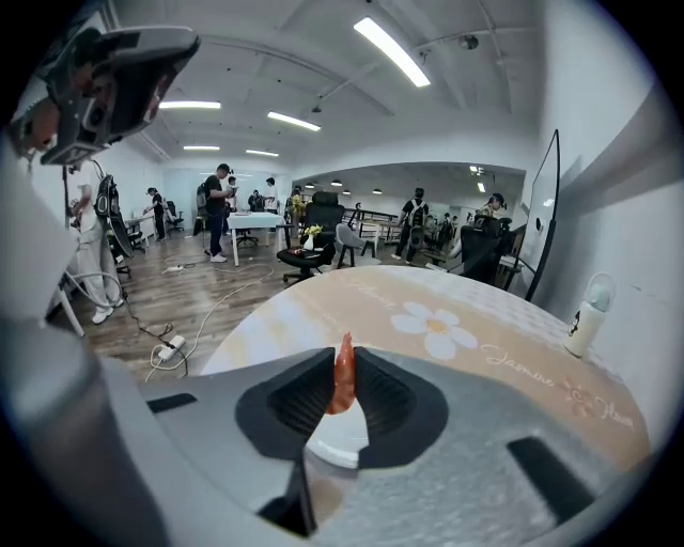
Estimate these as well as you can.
(1) what depth is the spot at (441, 293) at
Give it in meters.
Solution: About 0.45 metres.
(2) Camera distance of the spot at (258, 159)? Give it in meters.
Solution: 4.98 metres.
(3) What is the depth value of the spot at (317, 193)? Give it in meters.
Solution: Depth: 1.83 metres.
(4) Tell me the distance from the viewpoint to the spot at (227, 262). Give it in meters.
Solution: Approximately 2.34 metres.
(5) Looking at this photo, what's the depth of the spot at (333, 130)? Give it in meters.
Solution: Maybe 4.13 metres.
(6) In this picture, how far from the camera is the spot at (422, 270)? Give it in meters.
Solution: I'd say 0.64 metres.
(7) the depth at the spot at (348, 123)? Give it in meters.
Solution: I'd say 3.62 metres.
